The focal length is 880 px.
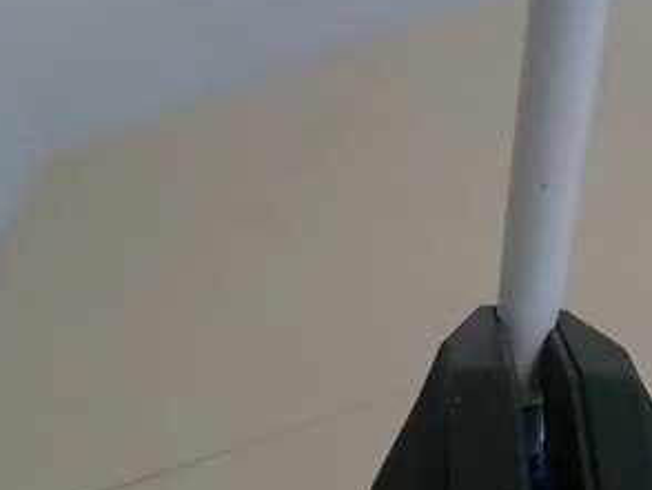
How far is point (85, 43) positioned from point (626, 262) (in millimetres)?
630

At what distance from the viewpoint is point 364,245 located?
0.558 meters

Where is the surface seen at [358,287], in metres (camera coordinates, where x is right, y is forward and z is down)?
(0.020, 0.523, 0.025)

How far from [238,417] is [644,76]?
1.155ft

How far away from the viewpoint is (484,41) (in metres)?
0.763

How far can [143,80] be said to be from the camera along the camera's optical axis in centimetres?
90.6

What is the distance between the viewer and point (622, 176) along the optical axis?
494 millimetres

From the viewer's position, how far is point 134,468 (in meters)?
0.460

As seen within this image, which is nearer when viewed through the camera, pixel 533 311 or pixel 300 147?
pixel 533 311

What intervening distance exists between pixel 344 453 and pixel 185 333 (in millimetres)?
185

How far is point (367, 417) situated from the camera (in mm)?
423

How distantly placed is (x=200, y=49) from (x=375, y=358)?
0.521m

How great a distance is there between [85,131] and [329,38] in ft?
0.872

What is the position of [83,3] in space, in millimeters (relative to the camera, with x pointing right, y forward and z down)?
(-226, 872, -227)

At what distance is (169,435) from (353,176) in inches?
9.82

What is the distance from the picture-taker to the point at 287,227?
623mm

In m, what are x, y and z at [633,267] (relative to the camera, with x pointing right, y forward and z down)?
(0.154, 0.426, 0.011)

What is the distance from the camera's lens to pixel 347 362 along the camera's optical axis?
1.535 ft

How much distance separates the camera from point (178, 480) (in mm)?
440
